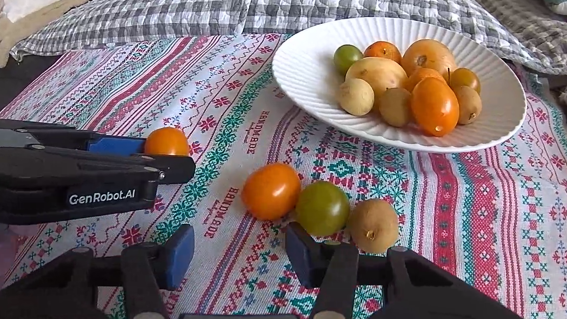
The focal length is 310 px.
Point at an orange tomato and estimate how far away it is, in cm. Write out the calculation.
Position in the image: (271, 191)
Edge pixels: (246, 206), (298, 177)
Span in pixels = sqrt((298 - 246)^2 + (206 - 177)^2) = 60 px
Actual span ≈ 3.4 cm
Distance = focal length * actual span / span in pixels = 310 * 3.4 / 60 = 17.6 cm
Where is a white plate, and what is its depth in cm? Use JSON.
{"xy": [303, 68], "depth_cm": 24.3}
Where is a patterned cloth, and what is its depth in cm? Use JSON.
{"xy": [488, 215], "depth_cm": 13.6}
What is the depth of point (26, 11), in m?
0.791
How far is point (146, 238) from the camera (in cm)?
18.1
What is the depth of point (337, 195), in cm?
15.4
